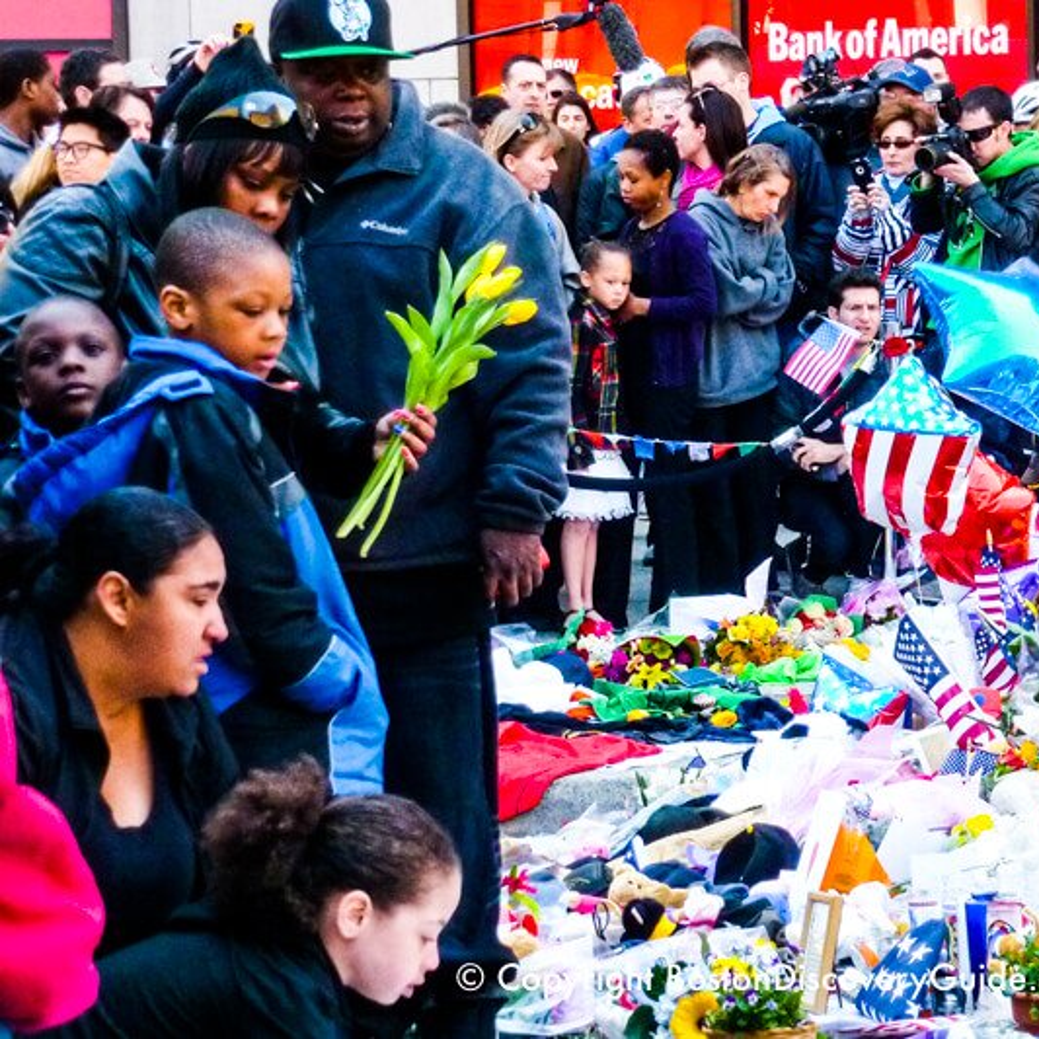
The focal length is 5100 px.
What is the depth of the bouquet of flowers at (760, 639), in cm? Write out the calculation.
Edges: (708, 656), (786, 631)
Physical size ≈ 24.8 cm
Size in pixels = sqrt((786 - 708)^2 + (656 - 631)^2) = 82 px
Depth = focal length * physical size / size in pixels = 5100 * 24.8 / 82 = 1542.4 cm
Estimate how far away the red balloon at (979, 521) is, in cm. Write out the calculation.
Edges: (1018, 477), (950, 583)
Physical size ≈ 32.3 cm
Size in pixels = sqrt((1018 - 950)^2 + (583 - 477)^2) = 126 px
Depth = focal length * physical size / size in pixels = 5100 * 32.3 / 126 = 1307.4 cm
